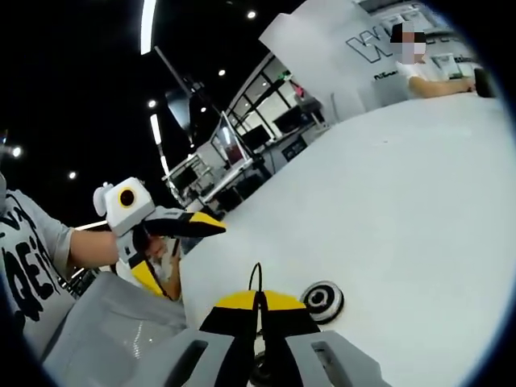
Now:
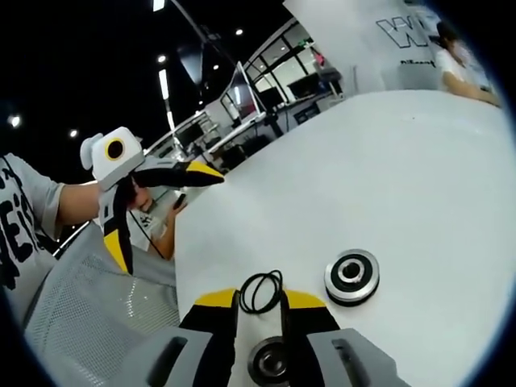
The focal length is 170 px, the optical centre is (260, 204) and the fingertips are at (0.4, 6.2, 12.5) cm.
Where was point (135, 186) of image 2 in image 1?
[148, 234]
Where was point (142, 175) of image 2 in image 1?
[151, 224]
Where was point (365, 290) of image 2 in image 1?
[328, 311]
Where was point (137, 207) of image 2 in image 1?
[152, 252]
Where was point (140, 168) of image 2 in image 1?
[150, 217]
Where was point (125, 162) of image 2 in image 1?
[137, 210]
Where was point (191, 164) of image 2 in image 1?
[194, 215]
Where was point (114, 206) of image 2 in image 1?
[135, 246]
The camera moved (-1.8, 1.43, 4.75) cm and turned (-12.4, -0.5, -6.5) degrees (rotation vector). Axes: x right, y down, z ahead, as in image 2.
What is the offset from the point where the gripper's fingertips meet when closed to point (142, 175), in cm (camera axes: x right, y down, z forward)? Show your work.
Same point in image 1: (151, 224)
Lens distortion: too large to triangulate
Depth ≈ 18.4 cm
Right of the camera ≈ -15.6 cm
Down from the camera ≈ -3.8 cm
Offset = (right, down, depth) − fingertips = (-15.6, -3.8, 18.4) − (0.4, 6.2, 12.5) = (-16.0, -10.0, 5.9) cm
Between the fingers? no
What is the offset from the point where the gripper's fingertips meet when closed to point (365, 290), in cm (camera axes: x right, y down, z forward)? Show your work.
Same point in image 1: (328, 311)
Lens distortion: too large to triangulate
Depth ≈ 8.5 cm
Right of the camera ≈ 6.9 cm
Down from the camera ≈ 5.7 cm
Offset = (right, down, depth) − fingertips = (6.9, 5.7, 8.5) − (0.4, 6.2, 12.5) = (6.5, -0.5, -4.0) cm
Between the fingers? no
